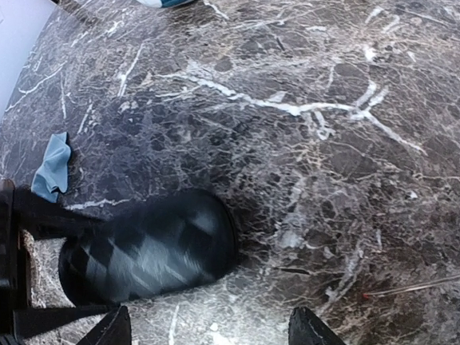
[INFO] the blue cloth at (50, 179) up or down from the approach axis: Down
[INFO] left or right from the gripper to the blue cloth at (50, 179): Left
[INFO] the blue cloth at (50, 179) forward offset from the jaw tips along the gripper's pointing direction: 18.1 centimeters
